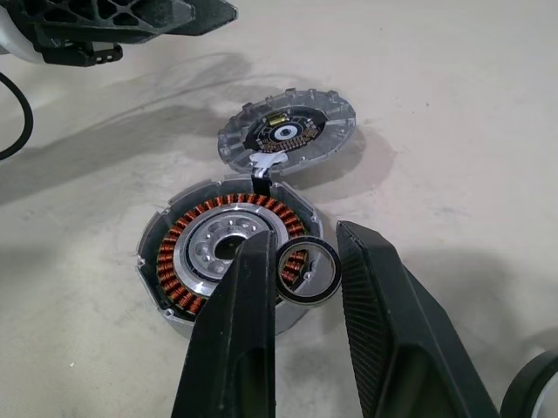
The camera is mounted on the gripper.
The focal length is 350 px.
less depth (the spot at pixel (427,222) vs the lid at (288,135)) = the spot at pixel (427,222)
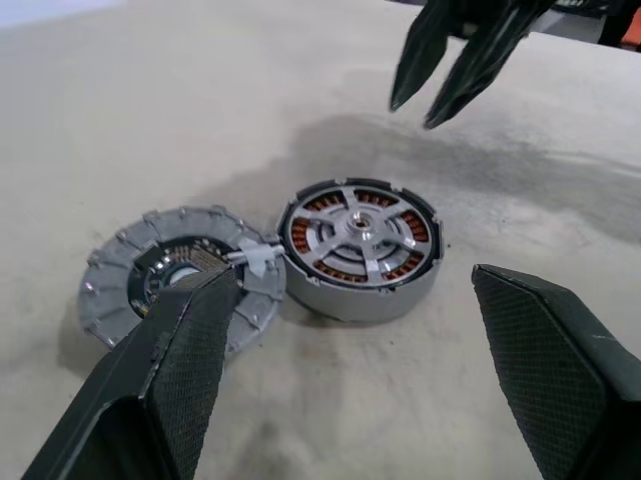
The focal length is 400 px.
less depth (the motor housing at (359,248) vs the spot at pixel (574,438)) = the spot at pixel (574,438)
